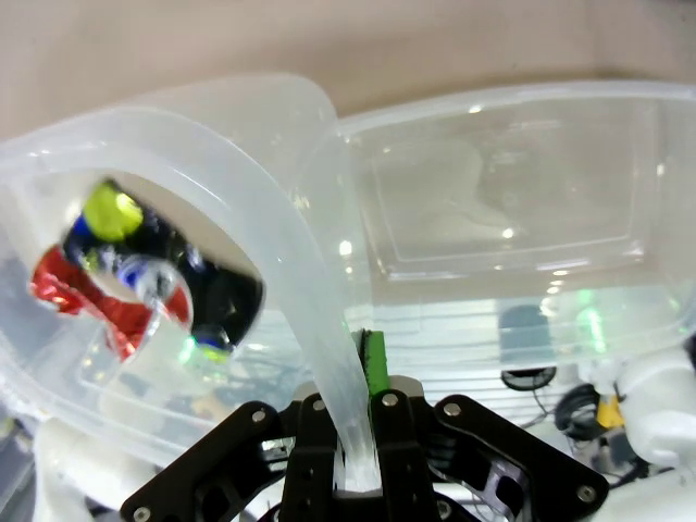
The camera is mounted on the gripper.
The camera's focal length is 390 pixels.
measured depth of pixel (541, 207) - 31 centimetres
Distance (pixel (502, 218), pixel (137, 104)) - 37 centimetres
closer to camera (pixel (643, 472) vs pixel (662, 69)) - Pixel (662, 69)
